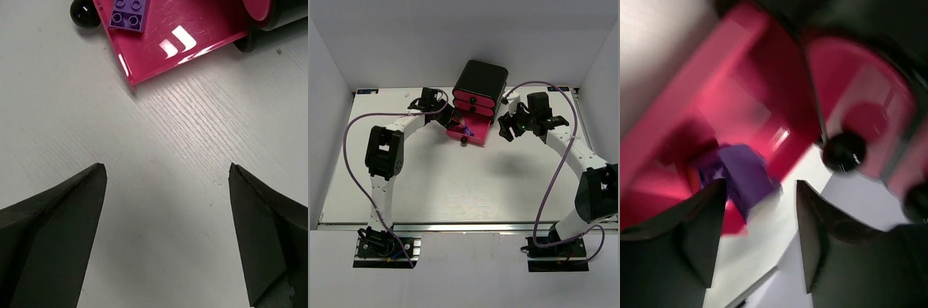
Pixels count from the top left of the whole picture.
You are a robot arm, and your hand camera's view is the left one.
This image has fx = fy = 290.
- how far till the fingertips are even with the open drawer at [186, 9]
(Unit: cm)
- Approx. 21.0 cm
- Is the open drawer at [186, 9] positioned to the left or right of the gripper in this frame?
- Right
